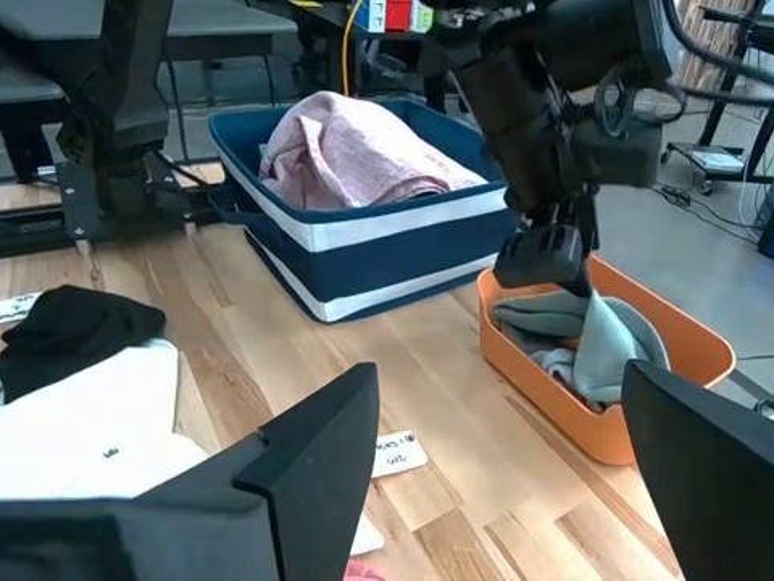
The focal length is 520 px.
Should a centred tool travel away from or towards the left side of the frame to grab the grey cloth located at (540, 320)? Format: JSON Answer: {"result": "away from"}
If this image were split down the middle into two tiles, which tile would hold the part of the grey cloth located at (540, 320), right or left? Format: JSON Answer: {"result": "right"}
